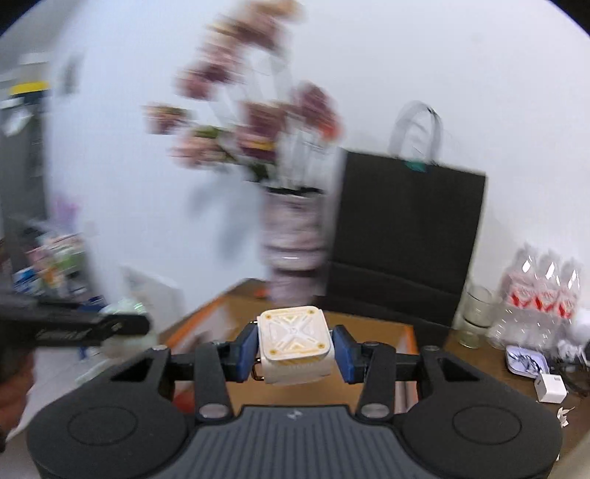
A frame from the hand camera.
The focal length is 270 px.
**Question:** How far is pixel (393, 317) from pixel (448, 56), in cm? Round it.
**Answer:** 52 cm

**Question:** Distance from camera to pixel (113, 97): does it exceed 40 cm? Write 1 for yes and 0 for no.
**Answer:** 1

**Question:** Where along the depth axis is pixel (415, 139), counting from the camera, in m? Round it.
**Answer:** 0.45 m

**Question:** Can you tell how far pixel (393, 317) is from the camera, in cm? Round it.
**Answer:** 47 cm

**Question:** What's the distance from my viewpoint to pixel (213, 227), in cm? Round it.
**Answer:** 75 cm

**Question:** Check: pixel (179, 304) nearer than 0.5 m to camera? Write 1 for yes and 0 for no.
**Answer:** 0

